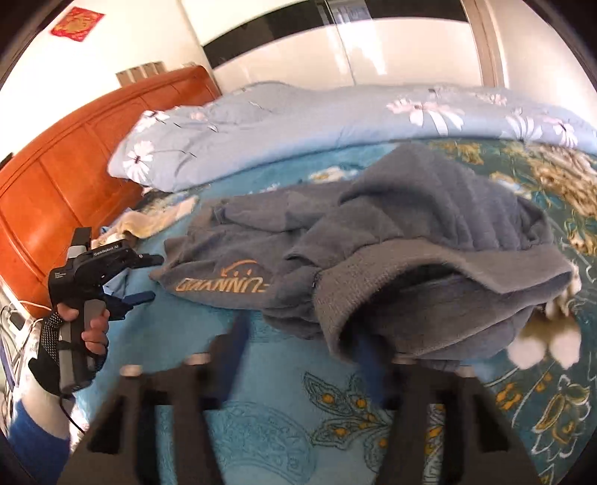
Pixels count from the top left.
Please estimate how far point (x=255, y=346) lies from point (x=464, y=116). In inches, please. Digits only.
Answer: 23.5
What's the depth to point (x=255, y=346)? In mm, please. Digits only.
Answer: 201
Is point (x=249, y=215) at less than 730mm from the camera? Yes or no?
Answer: Yes.
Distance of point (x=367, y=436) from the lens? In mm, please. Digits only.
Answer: 115
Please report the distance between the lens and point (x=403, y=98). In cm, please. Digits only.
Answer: 54.2
